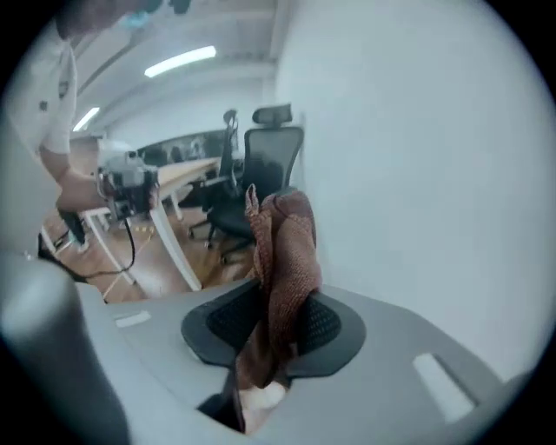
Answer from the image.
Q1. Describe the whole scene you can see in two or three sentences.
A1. A brown fabric item is held up close in front of a grey surface, between dark gripper-like pieces. Behind it is an office-like room with black mesh chairs, a table and a wooden-looking floor, next to a plain pale wall. On the left, a person in a light top is holding a device with a black cable.

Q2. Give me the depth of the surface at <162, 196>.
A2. 46.6 cm

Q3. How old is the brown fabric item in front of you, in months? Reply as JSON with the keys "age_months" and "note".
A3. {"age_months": null, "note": "The age of the brown fabric item can't be told from a photo."}

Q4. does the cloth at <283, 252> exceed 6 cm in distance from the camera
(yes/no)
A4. yes

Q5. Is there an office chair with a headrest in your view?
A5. Yes, there is a black office chair with a headrest in the background.

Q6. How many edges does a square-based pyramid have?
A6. A square-based pyramid has eight edges.

